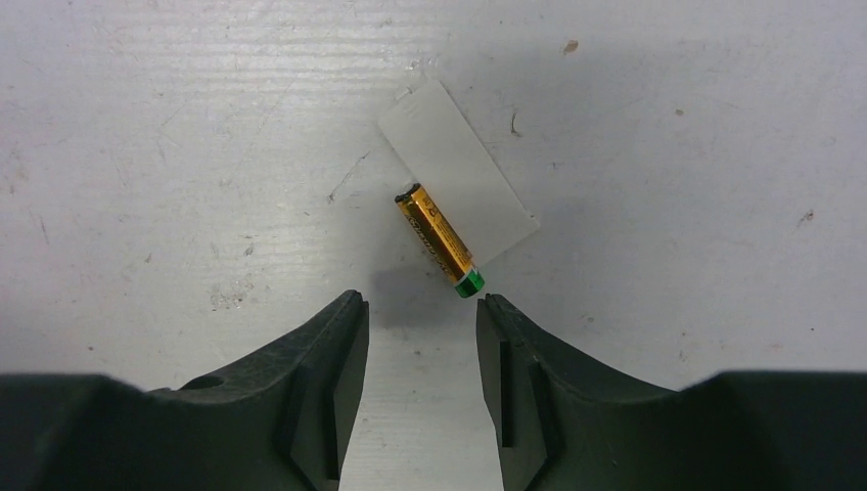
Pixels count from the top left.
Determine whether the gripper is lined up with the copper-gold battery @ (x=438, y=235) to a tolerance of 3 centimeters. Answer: yes
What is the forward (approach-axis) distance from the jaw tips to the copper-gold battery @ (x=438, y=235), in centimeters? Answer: About 1.6 centimeters, forward only.
